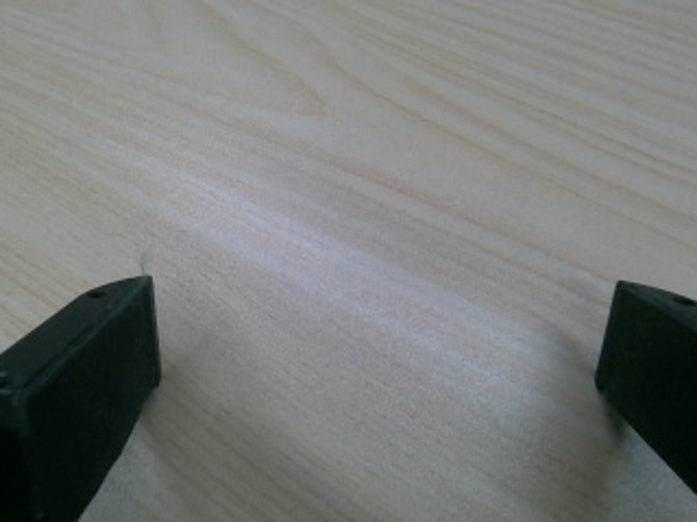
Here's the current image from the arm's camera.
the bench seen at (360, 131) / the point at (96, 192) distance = 7 cm
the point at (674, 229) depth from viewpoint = 12 cm
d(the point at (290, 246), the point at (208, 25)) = 9 cm
